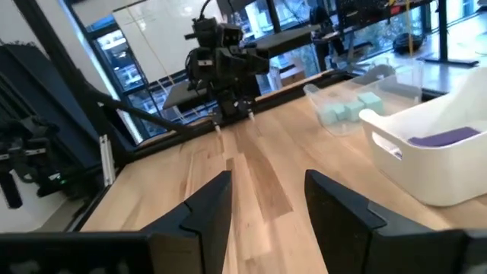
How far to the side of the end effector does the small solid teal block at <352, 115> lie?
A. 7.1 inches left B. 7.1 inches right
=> B.
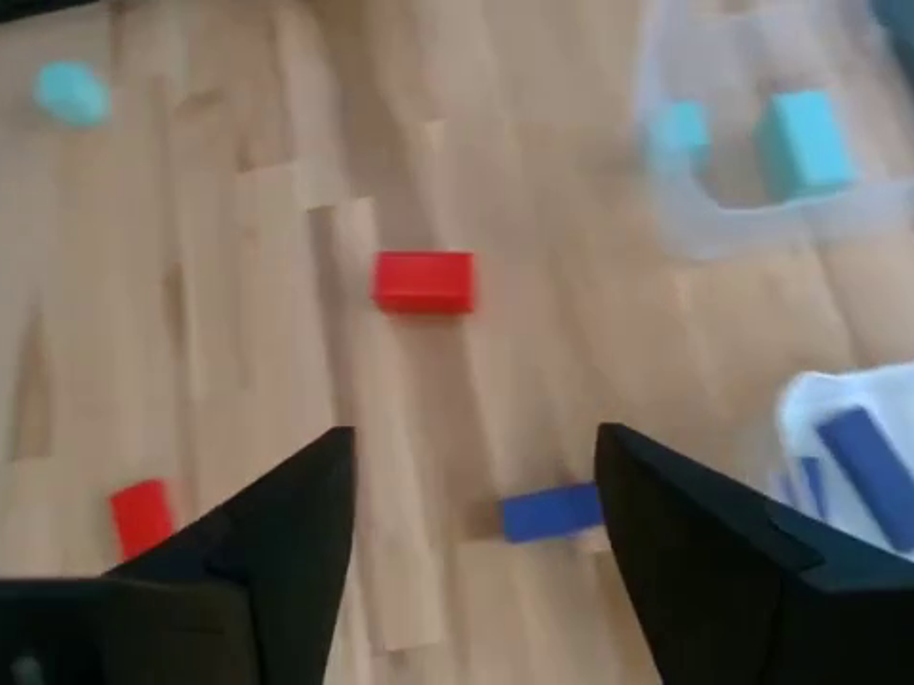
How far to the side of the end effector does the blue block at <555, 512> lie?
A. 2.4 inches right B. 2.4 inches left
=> A.
